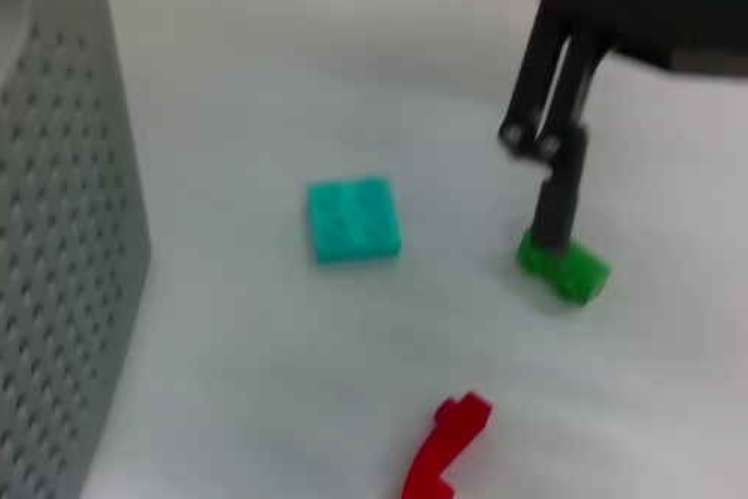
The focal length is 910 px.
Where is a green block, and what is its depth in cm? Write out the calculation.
Position in the image: (565, 268)
Endpoints: (546, 285), (576, 242)
Size in the image = √((576 − 546)² + (285 − 242)²) = 52 px
Actual size ≈ 1.9 cm
Depth = focal length × actual size / size in the image = 910 × 1.9 / 52 = 33.2 cm
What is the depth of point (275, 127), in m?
0.370
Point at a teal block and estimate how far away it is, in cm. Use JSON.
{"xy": [354, 218], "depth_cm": 33.4}
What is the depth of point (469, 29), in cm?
39.5
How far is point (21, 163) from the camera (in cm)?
20.1
